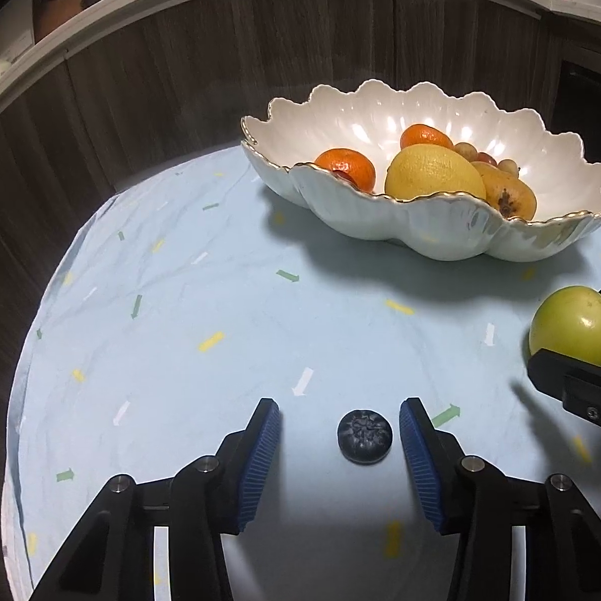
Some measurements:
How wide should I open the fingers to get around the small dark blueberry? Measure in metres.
Approx. 0.021 m
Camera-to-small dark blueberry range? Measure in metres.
Approx. 0.110 m
